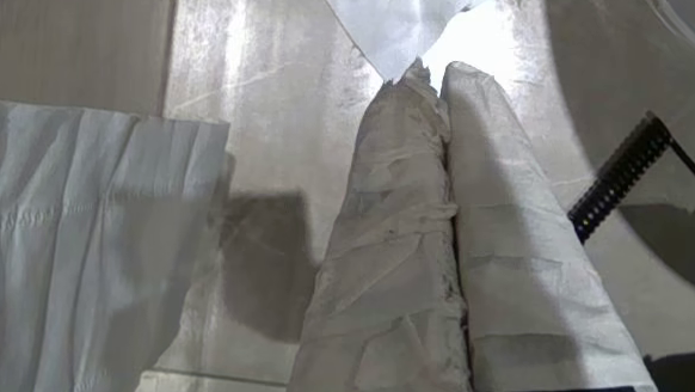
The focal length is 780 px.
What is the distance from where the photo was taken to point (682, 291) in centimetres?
61.1

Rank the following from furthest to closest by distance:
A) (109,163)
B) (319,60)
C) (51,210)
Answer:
(319,60), (109,163), (51,210)

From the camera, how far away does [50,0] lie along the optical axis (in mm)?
403

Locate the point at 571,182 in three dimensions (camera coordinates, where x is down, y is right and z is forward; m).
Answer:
(-0.012, 0.178, 0.612)

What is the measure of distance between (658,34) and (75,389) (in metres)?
0.539

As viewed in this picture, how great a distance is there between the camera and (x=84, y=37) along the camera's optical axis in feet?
1.477

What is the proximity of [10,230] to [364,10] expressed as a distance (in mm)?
476

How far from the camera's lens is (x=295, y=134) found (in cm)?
60.8

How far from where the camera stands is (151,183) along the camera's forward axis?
0.253 metres

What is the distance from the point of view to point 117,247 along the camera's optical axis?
23.0 cm

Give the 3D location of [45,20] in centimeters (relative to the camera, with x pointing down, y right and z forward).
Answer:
(-9.2, -15.8, 40.1)

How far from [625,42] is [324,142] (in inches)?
9.98

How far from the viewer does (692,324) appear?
612mm

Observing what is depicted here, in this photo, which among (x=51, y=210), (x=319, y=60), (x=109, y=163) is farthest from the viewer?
(x=319, y=60)

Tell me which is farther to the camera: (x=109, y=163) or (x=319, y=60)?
(x=319, y=60)

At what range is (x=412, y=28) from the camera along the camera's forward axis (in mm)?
601

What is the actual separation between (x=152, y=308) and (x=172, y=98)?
1.180 ft

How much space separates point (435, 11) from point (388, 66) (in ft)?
0.187

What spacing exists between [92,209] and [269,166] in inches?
16.07

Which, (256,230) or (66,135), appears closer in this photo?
(66,135)

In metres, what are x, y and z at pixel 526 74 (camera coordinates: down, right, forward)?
(-0.097, 0.142, 0.608)

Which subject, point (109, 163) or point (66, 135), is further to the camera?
point (109, 163)

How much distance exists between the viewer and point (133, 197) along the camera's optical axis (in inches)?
9.28
